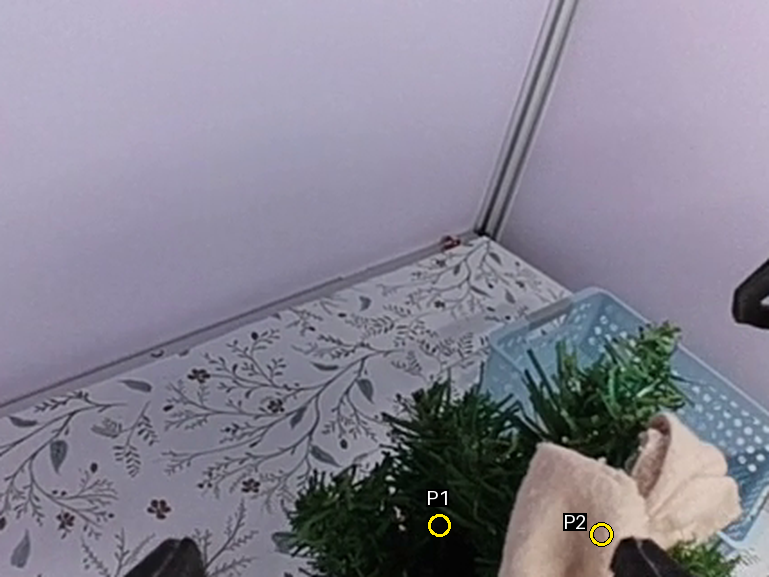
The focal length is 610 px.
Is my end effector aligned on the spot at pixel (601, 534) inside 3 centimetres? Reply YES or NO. NO
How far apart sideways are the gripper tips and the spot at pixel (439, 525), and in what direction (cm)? 1.1 to the right
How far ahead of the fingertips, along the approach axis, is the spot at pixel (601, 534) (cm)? 2.8
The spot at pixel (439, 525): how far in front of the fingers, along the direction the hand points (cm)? 8.6
